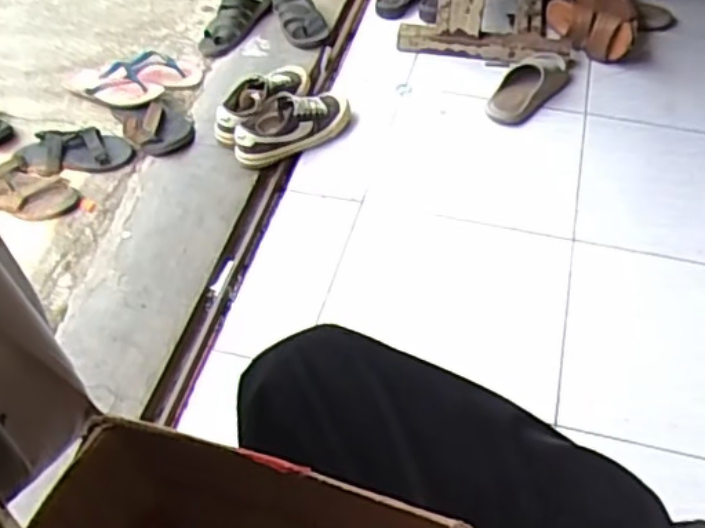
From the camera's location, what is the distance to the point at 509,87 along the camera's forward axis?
1615mm

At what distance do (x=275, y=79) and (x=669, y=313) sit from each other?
2.746ft

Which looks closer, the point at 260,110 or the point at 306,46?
the point at 260,110

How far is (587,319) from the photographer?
1.270 metres

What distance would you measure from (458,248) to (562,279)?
0.192 metres

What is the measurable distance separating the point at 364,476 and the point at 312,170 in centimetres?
101.7

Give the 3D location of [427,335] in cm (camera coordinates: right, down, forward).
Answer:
(13.2, 12.7, 137.2)

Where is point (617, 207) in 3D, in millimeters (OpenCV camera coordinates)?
(493, -105, 1439)

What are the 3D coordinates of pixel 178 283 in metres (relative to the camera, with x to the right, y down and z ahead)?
(-0.289, 0.032, 1.292)

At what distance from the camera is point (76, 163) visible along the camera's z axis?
1448 millimetres

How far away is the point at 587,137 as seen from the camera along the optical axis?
1567 millimetres

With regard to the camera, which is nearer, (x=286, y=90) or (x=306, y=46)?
(x=286, y=90)

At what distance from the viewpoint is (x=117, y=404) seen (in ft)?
3.780

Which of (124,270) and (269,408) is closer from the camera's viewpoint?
(269,408)

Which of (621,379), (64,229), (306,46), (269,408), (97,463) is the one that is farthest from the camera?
(306,46)

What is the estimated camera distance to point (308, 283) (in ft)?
4.340

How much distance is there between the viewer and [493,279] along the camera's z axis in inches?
55.06

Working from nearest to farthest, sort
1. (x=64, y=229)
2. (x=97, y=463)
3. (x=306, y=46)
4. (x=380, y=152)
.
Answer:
(x=97, y=463), (x=64, y=229), (x=380, y=152), (x=306, y=46)

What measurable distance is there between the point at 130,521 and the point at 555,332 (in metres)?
1.125

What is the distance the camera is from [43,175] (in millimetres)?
1436

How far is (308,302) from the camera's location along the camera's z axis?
1310mm

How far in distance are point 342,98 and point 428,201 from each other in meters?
0.299

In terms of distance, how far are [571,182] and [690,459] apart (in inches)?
22.54
